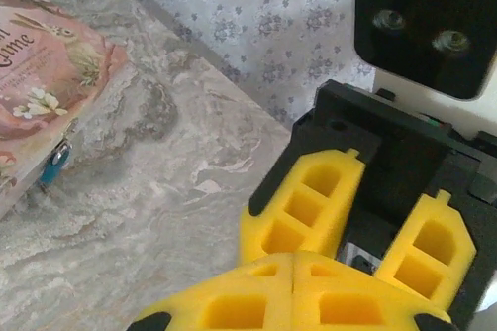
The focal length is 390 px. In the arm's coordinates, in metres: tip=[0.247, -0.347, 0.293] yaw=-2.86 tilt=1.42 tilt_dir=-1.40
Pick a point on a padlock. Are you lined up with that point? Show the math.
Padlock: at (51, 171)
Going straight down, the gripper lands: below the image
Gap right in the image ~ -0.085 m
Gap up in the image ~ 0.194 m
Image right, in the arm's axes = (cos(yaw), sin(yaw)) = (cos(-2.86), sin(-2.86)) = (-0.961, -0.278)
Image up, in the arm's axes = (-sin(yaw), cos(yaw)) = (0.278, -0.961)
Move = gap right * image right + gap up * image up = -0.085 * (-0.961, -0.278) + 0.194 * (0.278, -0.961) = (0.136, -0.163) m
Goal = tip + move = (0.247, -0.347) + (0.136, -0.163) = (0.383, -0.510) m
Length of the move = sqrt(0.136**2 + (-0.163)**2) = 0.212 m
Lined up (within 0.02 m)? 0.212 >= 0.02, so no
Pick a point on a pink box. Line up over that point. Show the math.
Pink box: at (14, 87)
Going straight down, the gripper lands: below the image
Gap right in the image ~ -0.136 m
Gap up in the image ~ 0.204 m
Image right, in the arm's axes = (cos(yaw), sin(yaw)) = (cos(-2.86), sin(-2.86)) = (-0.961, -0.278)
Image up, in the arm's axes = (-sin(yaw), cos(yaw)) = (0.278, -0.961)
Move = gap right * image right + gap up * image up = -0.136 * (-0.961, -0.278) + 0.204 * (0.278, -0.961) = (0.187, -0.158) m
Goal = tip + move = (0.247, -0.347) + (0.187, -0.158) = (0.434, -0.505) m
Length of the move = sqrt(0.187**2 + (-0.158)**2) = 0.245 m
Lined up before the move (within 0.02 m)? 0.245 >= 0.02, so no
